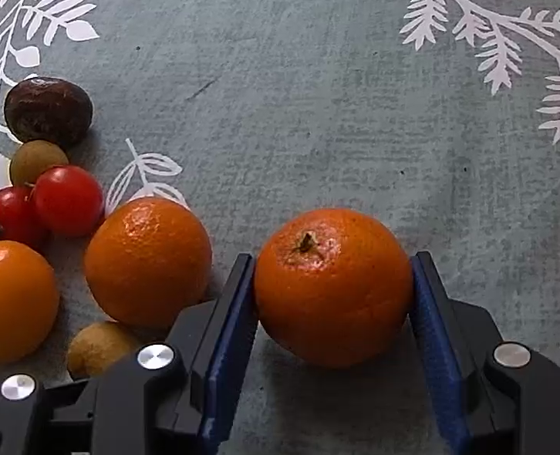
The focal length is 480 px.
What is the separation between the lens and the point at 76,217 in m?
0.164

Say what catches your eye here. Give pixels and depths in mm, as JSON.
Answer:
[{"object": "smooth orange fruit", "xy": [5, 301], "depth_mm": 127}, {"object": "small brown fruit", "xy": [103, 350], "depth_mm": 123}, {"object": "dark passion fruit", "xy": [47, 112], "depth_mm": 183}, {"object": "greenish kiwi-like fruit", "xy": [35, 163], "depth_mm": 177}, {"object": "tablecloth", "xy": [339, 38], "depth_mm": 199}, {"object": "mandarin", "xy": [332, 288], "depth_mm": 103}]

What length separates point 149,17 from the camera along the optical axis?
0.252 m

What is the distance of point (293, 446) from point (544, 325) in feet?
0.244

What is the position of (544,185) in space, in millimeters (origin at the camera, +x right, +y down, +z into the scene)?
(84, -11, 135)

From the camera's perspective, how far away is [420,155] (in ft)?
0.508

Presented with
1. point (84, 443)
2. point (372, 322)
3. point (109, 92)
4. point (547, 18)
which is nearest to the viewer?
point (84, 443)

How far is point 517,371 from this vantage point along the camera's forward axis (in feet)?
0.241

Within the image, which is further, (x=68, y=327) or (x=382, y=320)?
(x=68, y=327)

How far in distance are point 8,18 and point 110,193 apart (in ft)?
0.851

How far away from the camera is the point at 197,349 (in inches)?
3.55

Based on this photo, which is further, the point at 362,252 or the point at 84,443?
the point at 362,252

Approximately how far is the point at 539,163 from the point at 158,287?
125mm

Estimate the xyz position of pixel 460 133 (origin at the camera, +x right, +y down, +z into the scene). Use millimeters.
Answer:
(63, -32, 155)

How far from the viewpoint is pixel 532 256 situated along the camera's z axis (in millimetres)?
125

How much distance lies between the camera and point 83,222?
166 mm

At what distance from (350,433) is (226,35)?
0.189 m

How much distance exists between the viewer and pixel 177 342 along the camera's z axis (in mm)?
93
